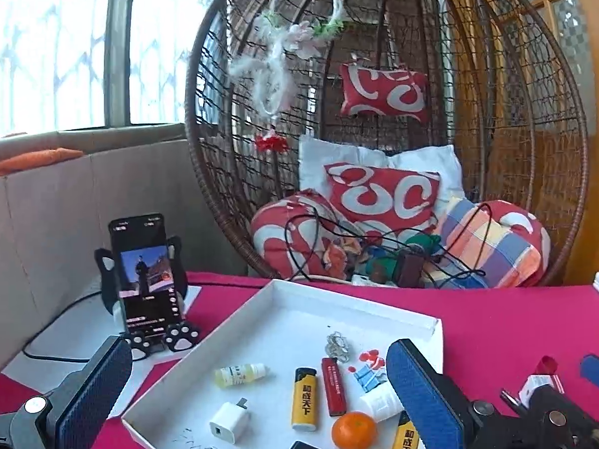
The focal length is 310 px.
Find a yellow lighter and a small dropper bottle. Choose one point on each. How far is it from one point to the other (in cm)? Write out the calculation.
Yellow lighter: at (304, 399), depth: about 28.1 cm
Small dropper bottle: at (240, 375), depth: about 30.9 cm
Difference across the image: about 6.6 cm
Depth difference = 30.9 - 28.1 = 2.8 cm
Total distance = sqrt(difference across the image^2 + depth difference^2) = sqrt(6.6^2 + 2.8^2) = 7.2 cm
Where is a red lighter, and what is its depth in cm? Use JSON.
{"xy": [333, 386], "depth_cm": 29.7}
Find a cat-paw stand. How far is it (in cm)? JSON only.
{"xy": [182, 337], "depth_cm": 34.7}
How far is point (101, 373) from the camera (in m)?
0.082
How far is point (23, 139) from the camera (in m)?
0.344
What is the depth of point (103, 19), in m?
0.573
